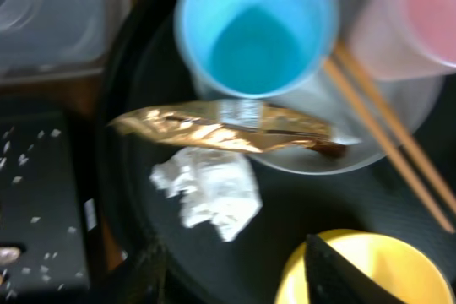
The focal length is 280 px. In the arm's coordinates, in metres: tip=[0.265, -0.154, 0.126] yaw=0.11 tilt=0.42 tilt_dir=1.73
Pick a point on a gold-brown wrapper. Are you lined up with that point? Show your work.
Gold-brown wrapper: pixel (245, 126)
Going straight down, the gripper lands at: (239, 194)
Error right in the image: about 0.004 m
Error up in the image: about 0.049 m
Image right, in the arm's axes = (cos(yaw), sin(yaw)) = (cos(0.11), sin(0.11)) = (0.994, 0.110)
Image up, in the arm's axes = (-sin(yaw), cos(yaw)) = (-0.110, 0.994)
Move = error right * image right + error up * image up = 0.004 * (0.994, 0.110) + 0.049 * (-0.110, 0.994) = (-0.001, 0.049) m
New position = tip + move = (0.265, -0.154) + (-0.001, 0.049) = (0.264, -0.105) m
Distance to move = sqrt((-0.001)^2 + 0.049^2) = 0.049 m
Lined up (within 0.02 m)? 0.049 >= 0.02, so no
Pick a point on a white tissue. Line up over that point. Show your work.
White tissue: pixel (209, 173)
Going straight down, the gripper lands at: (239, 194)
Error right in the image: about -0.023 m
Error up in the image: about 0.015 m
Image right, in the arm's axes = (cos(yaw), sin(yaw)) = (cos(0.11), sin(0.11)) = (0.994, 0.110)
Image up, in the arm's axes = (-sin(yaw), cos(yaw)) = (-0.110, 0.994)
Move = error right * image right + error up * image up = -0.023 * (0.994, 0.110) + 0.015 * (-0.110, 0.994) = (-0.025, 0.012) m
New position = tip + move = (0.265, -0.154) + (-0.025, 0.012) = (0.240, -0.142) m
Distance to move = sqrt((-0.025)^2 + 0.012^2) = 0.028 m
Already lined up (within 0.02 m)? 0.028 >= 0.02, so no
